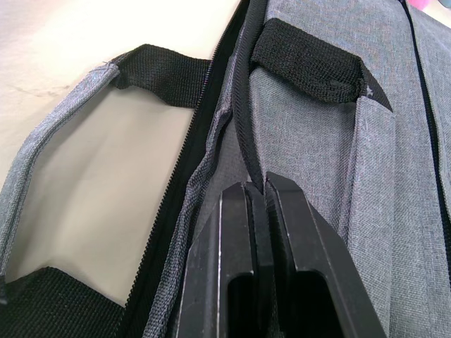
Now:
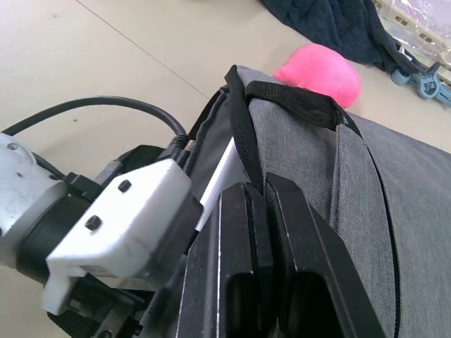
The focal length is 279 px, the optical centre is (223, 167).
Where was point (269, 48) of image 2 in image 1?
out of view
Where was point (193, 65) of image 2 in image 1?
out of view
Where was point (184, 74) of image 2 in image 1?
out of view
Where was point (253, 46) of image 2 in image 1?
out of view
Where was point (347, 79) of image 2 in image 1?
out of view
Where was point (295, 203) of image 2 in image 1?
on the gripper
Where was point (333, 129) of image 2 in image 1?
moved
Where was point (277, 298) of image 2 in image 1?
on the gripper
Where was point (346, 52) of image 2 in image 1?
out of view
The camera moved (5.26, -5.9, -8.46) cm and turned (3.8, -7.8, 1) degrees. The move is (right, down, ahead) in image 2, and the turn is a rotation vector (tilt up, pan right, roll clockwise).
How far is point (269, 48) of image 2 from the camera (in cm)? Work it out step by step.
Same point in image 1: out of view, so can't triangulate
Estimated depth: about 38.1 cm
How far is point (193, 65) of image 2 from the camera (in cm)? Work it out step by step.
Same point in image 1: out of view, so can't triangulate
Estimated depth: about 32.9 cm
